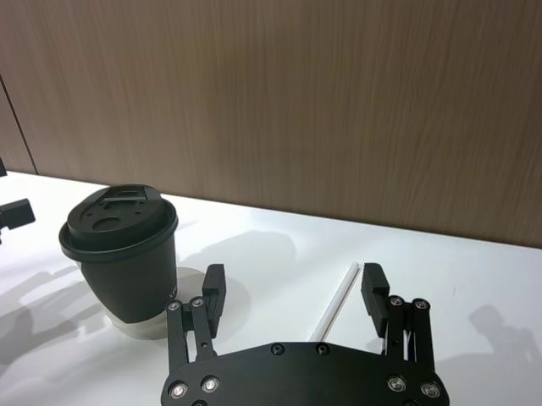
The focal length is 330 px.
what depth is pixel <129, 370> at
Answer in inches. roughly 10.1 inches
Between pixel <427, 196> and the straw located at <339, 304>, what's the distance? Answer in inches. roughly 6.8 inches
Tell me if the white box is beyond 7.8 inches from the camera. There isn't a white box in this view.
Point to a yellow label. This image doesn't seem to have a yellow label in it.
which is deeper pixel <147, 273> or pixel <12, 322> pixel <12, 322>
